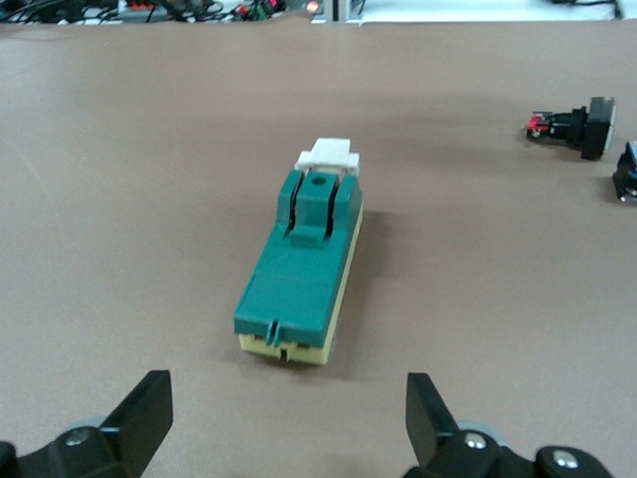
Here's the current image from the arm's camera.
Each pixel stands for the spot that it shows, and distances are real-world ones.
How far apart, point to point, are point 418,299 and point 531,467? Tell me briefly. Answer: Around 12.8 cm.
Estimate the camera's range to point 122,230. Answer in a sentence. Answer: That's 28.5 cm.
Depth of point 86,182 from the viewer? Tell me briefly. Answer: Looks like 33.5 cm.
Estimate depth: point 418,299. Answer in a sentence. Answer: That's 22.7 cm.
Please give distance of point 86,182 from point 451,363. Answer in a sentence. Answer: They're about 31.0 cm apart.
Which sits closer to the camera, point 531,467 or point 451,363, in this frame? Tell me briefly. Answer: Going with point 531,467.
